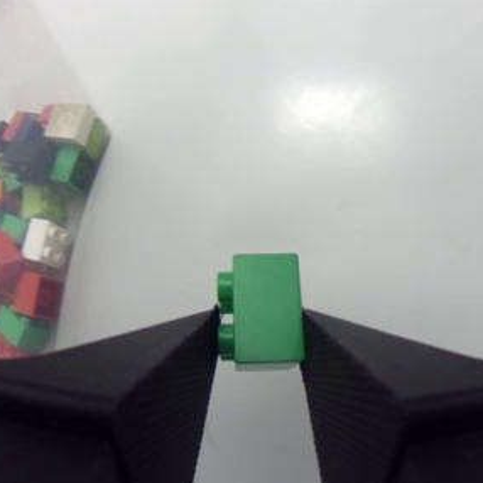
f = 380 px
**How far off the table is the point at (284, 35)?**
0 cm

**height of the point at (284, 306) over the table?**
14 cm

